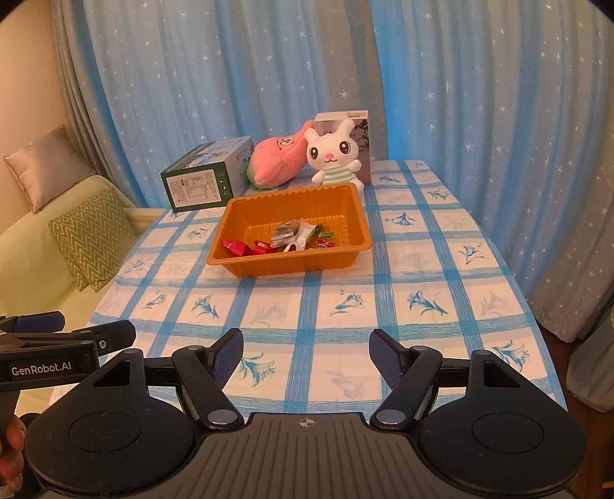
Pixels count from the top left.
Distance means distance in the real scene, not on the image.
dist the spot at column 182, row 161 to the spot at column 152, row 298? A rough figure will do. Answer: 0.44 m
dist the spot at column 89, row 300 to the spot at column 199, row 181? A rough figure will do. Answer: 0.87 m
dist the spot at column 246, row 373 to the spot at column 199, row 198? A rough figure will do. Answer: 0.53 m
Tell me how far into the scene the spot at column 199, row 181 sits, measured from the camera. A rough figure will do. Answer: 0.69 m
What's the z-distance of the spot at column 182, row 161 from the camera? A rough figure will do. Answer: 0.74 m
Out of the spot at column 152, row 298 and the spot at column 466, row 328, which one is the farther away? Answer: the spot at column 152, row 298
